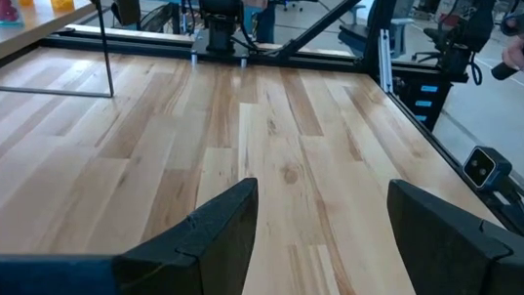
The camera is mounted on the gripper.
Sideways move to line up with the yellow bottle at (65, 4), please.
Best guess: 29.3 centimetres to the left.
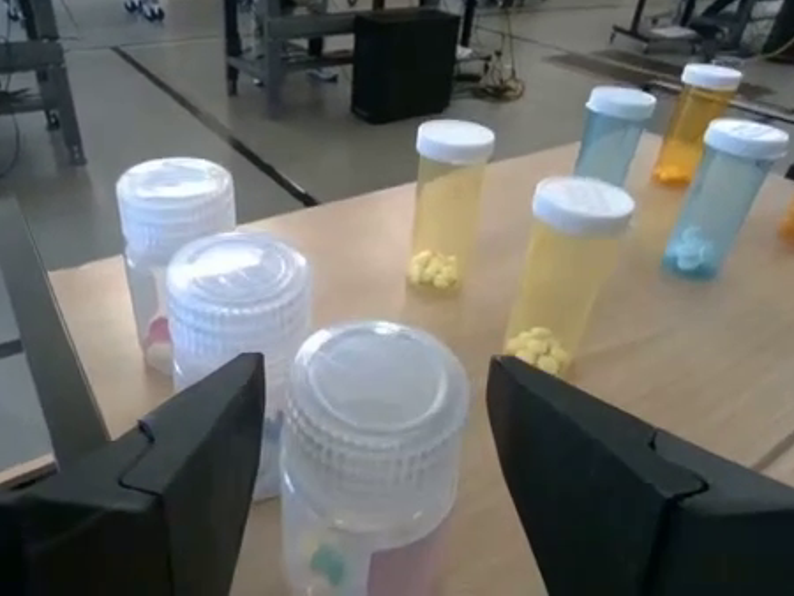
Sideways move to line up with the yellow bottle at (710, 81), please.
Best guess: 18.1 centimetres to the right.
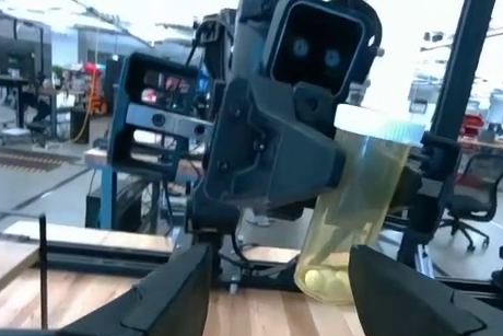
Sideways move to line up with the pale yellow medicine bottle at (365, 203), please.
Best guess: 3.3 centimetres to the right.
